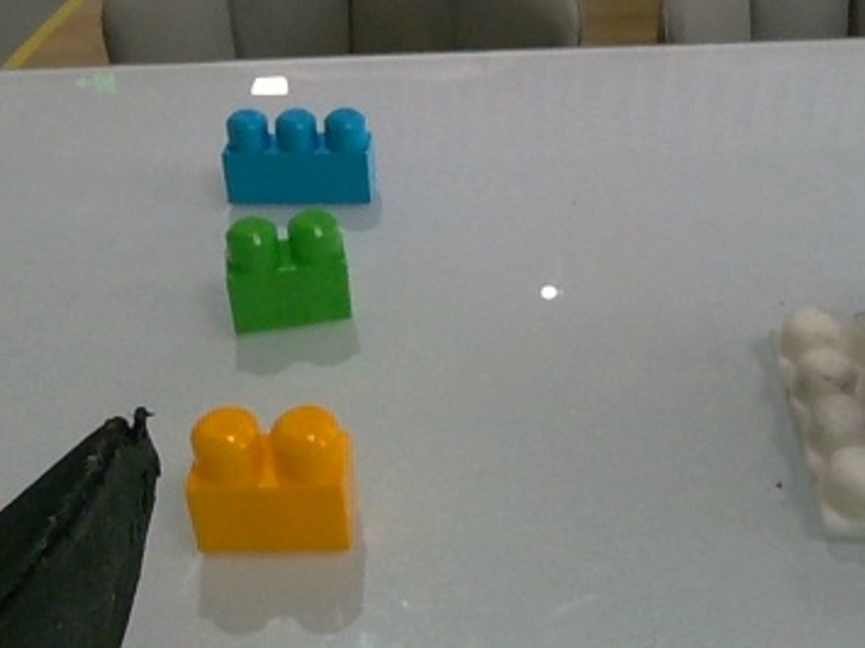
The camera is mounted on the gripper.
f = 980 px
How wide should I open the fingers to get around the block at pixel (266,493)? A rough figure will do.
65 mm
